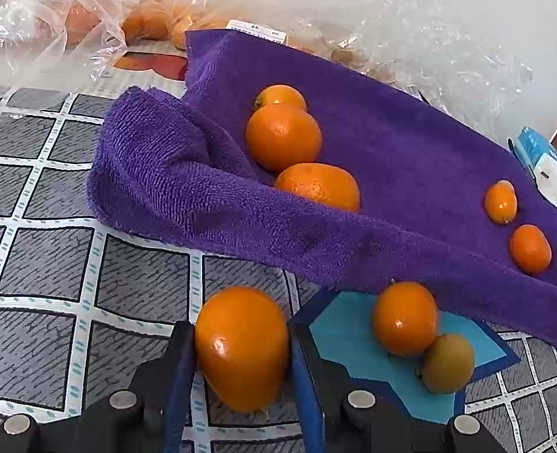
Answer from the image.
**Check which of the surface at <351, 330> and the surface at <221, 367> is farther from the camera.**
the surface at <351, 330>

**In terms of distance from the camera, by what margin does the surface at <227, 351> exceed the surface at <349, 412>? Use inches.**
approximately 1.1 in

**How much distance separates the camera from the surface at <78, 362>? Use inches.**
approximately 3.8 in

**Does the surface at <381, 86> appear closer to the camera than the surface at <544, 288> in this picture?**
nope

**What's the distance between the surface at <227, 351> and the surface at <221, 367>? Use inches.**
approximately 0.2 in

